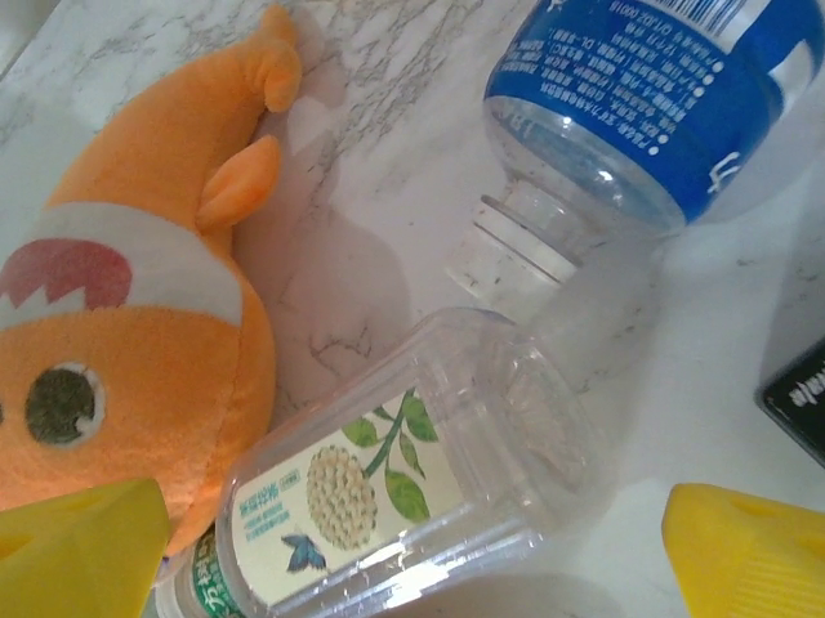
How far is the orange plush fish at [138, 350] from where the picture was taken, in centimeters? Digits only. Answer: 15
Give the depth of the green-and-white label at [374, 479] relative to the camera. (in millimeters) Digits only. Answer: 114
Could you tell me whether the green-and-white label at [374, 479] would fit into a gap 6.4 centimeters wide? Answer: yes
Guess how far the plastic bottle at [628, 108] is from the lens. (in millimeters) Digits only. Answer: 100
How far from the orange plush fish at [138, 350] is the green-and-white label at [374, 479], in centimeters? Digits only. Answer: 8
